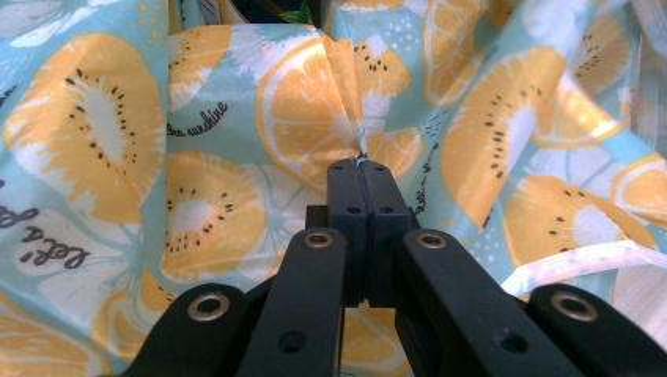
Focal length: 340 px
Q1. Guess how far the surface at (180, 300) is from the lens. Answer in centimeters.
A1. about 6.2 centimeters

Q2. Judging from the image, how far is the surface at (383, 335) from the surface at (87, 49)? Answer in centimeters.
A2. about 12.8 centimeters

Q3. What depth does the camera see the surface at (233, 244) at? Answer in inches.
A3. about 5.0 inches

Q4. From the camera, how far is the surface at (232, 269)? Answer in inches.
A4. about 4.7 inches

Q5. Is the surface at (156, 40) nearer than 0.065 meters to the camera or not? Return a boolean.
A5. false

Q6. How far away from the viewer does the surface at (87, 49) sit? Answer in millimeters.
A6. about 107 millimeters

